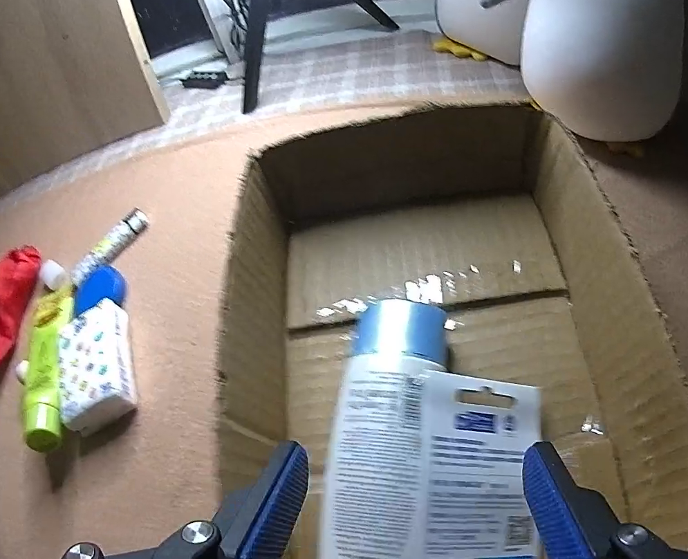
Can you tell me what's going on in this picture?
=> A gripper with two blue-and-black fingers is over an open brown container holding a white bottle and a white printed package, with a group of small colorful items off to the left and rounded white objects with yellow feet in the background.
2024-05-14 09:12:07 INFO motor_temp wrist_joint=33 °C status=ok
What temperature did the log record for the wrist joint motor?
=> The log recorded 33 °C for the wrist joint motor.
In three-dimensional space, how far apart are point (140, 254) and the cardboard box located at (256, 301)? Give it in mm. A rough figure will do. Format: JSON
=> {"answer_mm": 161}
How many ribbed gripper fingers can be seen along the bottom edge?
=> There are two ribbed gripper fingers.
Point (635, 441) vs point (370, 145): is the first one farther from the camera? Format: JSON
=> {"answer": false}
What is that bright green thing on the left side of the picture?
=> It's a bright green tube or bottle with a green cap, lying among some other small items.
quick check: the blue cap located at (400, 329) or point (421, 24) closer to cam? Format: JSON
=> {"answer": "blue cap located at (400, 329)"}
